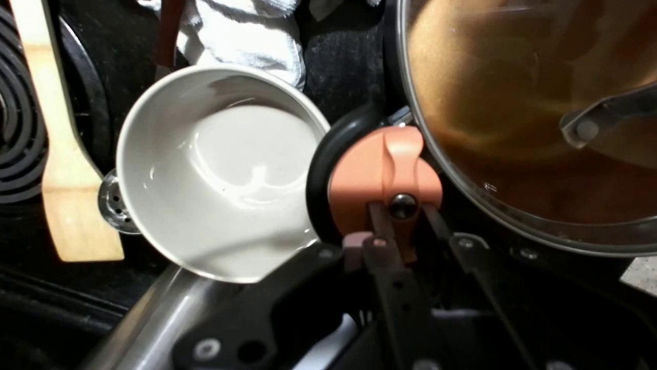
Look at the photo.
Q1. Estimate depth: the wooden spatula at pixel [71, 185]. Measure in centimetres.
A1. Approx. 32.0 cm.

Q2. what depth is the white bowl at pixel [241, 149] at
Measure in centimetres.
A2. Approx. 32.0 cm.

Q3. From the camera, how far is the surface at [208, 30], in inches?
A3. Approx. 10.3 in.

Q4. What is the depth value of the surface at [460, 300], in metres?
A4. Approx. 0.114 m.

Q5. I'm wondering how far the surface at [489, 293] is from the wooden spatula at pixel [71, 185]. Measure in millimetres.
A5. Approx. 345 mm.

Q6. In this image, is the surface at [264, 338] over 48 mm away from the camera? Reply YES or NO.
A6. YES.

